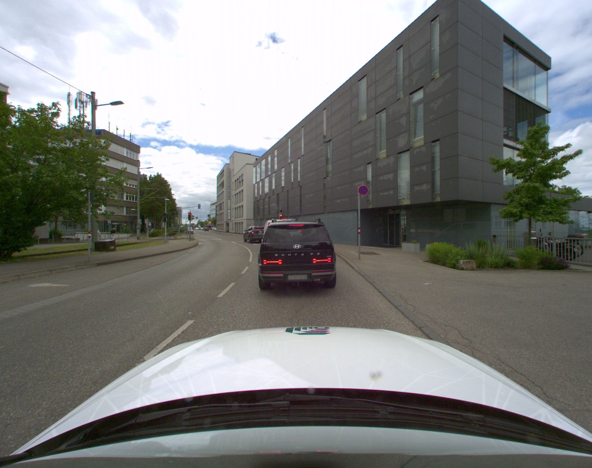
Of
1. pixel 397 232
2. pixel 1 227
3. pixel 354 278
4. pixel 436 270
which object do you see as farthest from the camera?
pixel 397 232

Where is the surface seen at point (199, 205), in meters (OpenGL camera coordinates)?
(-20.27, 6.06, -57.46)

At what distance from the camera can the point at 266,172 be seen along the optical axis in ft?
139

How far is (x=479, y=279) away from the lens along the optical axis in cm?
711

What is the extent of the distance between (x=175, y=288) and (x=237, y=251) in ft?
34.8

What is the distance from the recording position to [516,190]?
10.3 m

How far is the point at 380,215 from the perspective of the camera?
21259mm

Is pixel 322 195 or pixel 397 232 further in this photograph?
pixel 322 195

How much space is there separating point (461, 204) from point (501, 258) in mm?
7040

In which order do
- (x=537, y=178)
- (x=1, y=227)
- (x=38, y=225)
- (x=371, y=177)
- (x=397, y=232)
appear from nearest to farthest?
(x=537, y=178)
(x=1, y=227)
(x=38, y=225)
(x=371, y=177)
(x=397, y=232)

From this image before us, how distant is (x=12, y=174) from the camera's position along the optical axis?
10742mm

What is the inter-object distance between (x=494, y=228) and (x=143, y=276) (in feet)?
56.1

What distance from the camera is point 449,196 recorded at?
13100 mm

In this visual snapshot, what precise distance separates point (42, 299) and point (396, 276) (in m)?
8.82

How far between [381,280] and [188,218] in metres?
27.8

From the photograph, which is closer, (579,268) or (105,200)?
(579,268)

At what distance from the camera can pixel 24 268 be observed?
9.71 metres

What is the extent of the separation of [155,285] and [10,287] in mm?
3820

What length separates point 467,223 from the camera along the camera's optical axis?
1562 cm

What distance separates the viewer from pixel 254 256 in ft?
46.3

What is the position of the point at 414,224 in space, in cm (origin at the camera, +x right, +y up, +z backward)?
(844, 71, -1886)

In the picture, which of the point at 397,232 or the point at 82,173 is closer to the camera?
the point at 82,173

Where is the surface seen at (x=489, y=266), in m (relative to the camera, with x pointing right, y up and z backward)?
(7.14, -1.18, -9.72)
